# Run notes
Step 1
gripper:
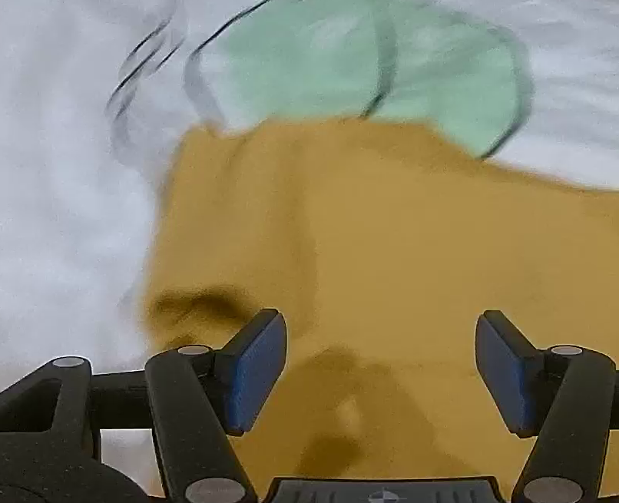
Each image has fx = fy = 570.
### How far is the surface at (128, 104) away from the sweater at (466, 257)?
Around 0.195 m.

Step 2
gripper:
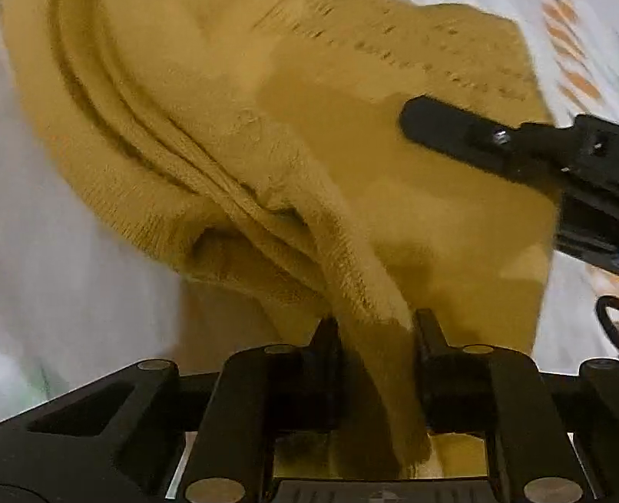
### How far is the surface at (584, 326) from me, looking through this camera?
Around 0.372 m.

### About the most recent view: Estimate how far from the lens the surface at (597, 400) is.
Around 0.081 m.

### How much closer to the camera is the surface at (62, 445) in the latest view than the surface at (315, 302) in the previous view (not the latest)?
0.142 m.

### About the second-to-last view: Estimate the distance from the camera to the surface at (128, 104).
Around 0.298 m.

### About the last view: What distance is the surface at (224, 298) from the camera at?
Around 0.202 m.

